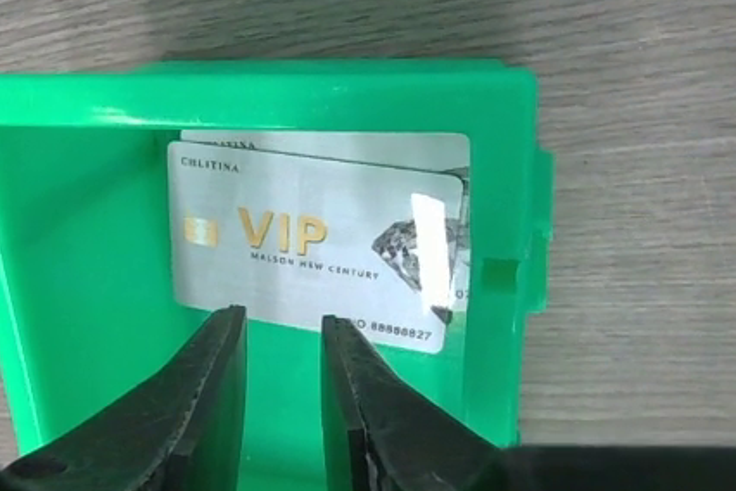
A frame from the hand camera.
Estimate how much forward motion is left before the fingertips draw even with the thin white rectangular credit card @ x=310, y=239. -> The remaining forward travel before the fingers are even with the thin white rectangular credit card @ x=310, y=239 is 56mm.
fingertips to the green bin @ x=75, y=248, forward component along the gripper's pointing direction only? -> The forward offset of the green bin from the gripper's fingertips along the tool axis is 36mm.
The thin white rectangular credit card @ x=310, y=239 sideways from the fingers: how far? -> Compared with the fingertips, the thin white rectangular credit card @ x=310, y=239 sits off to the side by 8mm to the right.
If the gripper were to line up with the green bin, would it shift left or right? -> The lateral correction needed for the green bin is to the left.
